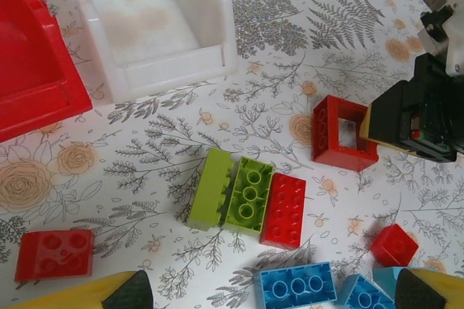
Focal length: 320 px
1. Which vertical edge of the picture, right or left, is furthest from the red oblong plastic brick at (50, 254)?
right
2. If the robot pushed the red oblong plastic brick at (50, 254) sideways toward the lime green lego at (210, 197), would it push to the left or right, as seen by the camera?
right
